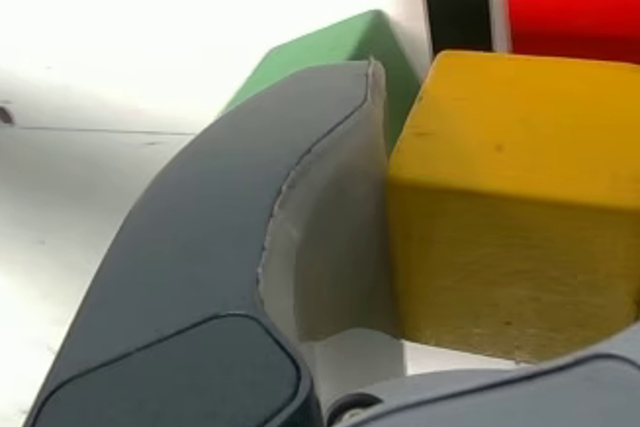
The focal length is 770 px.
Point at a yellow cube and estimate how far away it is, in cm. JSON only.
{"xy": [521, 163], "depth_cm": 11.4}
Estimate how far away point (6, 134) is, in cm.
28.5
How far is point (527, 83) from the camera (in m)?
0.130
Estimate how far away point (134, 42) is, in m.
0.242
